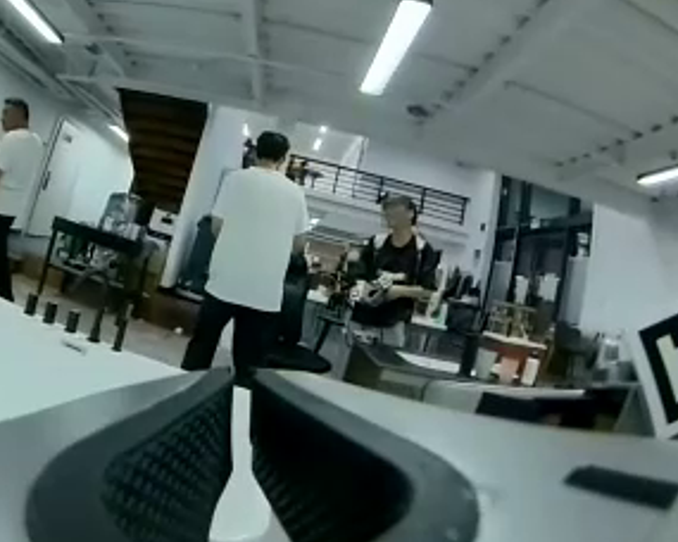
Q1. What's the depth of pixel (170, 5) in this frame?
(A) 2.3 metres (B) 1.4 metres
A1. (A)

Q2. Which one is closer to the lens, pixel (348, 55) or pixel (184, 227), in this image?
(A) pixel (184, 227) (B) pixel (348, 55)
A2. (B)

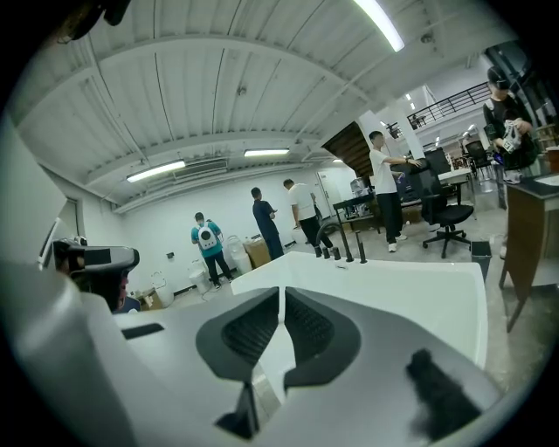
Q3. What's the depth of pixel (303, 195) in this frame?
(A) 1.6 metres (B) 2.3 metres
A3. (B)

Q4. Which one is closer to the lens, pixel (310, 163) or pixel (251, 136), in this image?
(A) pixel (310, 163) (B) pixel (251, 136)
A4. (B)

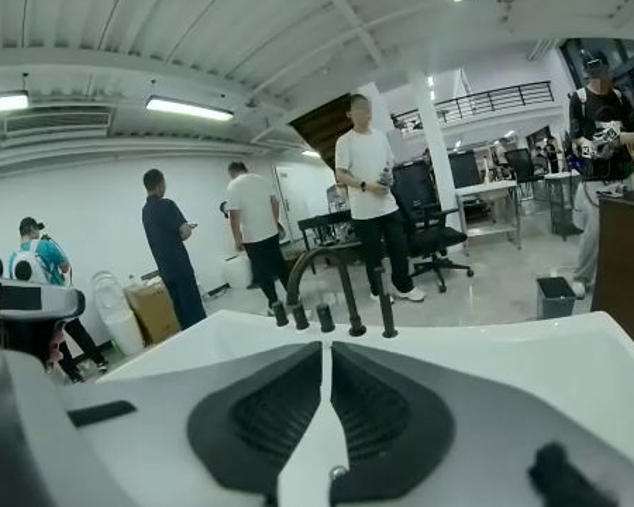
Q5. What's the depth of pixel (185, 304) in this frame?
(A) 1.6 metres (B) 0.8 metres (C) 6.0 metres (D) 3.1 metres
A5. (A)

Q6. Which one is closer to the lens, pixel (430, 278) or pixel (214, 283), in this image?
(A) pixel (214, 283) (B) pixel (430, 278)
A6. (B)

